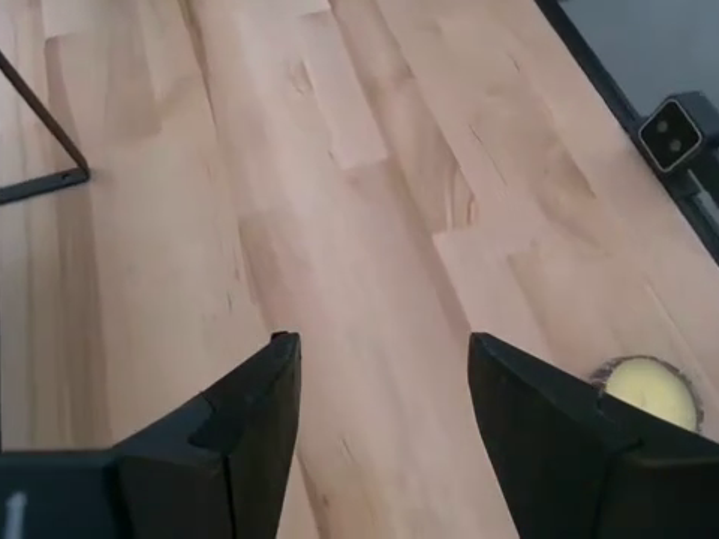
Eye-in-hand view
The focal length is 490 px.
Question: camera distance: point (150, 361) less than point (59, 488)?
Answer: No.

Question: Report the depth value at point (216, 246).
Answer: In this image, the depth of point (216, 246) is roughly 37.0 cm.

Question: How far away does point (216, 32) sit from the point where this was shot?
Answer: The camera sees point (216, 32) at a depth of 46.7 cm.

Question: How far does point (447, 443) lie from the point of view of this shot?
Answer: The range from the camera to point (447, 443) is 31.4 cm.

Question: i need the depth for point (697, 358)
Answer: Point (697, 358) has a depth from the camera of 34.1 cm.

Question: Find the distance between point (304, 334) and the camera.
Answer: The distance from the camera to point (304, 334) is 34.2 cm.

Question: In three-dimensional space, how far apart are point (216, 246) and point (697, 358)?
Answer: The estimated distance from point (697, 358) to point (216, 246) is 35.5 cm.

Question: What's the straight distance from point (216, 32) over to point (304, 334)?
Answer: Measured in 3D, the distance from point (216, 32) to point (304, 334) is 32.0 cm.

